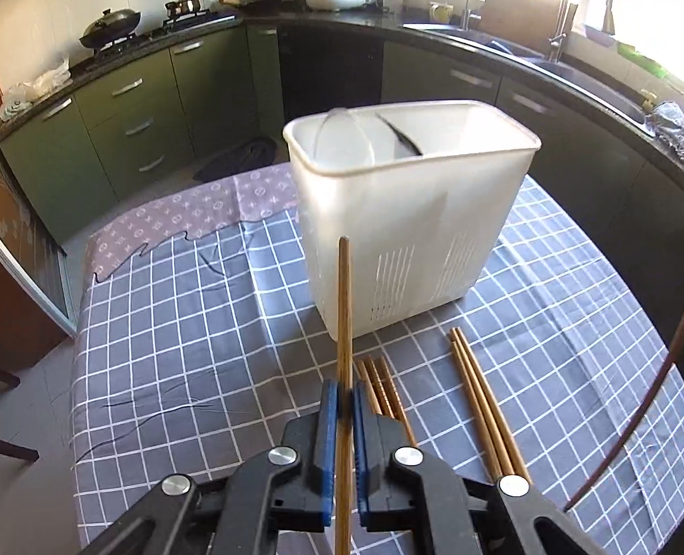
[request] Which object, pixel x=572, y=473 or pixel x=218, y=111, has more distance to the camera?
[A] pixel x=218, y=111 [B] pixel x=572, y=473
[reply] [A]
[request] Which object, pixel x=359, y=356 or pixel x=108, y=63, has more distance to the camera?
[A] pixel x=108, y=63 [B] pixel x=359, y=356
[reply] [A]
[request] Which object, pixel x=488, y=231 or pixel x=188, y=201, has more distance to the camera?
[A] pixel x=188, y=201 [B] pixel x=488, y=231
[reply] [A]
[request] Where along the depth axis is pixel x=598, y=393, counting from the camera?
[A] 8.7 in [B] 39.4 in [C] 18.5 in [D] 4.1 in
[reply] [A]
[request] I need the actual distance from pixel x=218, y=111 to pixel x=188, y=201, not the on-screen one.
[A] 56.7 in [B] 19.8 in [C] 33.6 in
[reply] [A]
